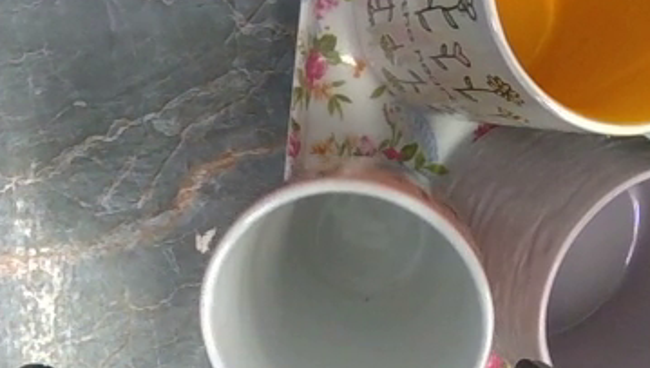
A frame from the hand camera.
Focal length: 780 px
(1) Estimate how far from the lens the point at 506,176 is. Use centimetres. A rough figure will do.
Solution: 29 cm
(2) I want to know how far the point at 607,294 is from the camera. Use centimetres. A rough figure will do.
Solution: 33 cm
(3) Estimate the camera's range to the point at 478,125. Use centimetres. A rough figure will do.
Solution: 33 cm
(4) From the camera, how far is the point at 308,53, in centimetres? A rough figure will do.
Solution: 31 cm
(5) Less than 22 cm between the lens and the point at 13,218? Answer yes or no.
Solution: no
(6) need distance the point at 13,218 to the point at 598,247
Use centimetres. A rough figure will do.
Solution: 24 cm
